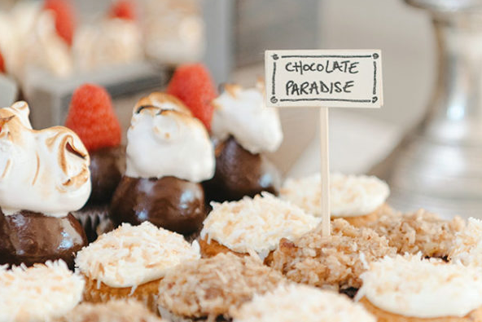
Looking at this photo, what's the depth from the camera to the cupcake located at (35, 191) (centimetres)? 57.3cm
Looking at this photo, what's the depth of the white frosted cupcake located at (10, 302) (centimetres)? 54.2cm
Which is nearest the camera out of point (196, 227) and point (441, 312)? point (441, 312)
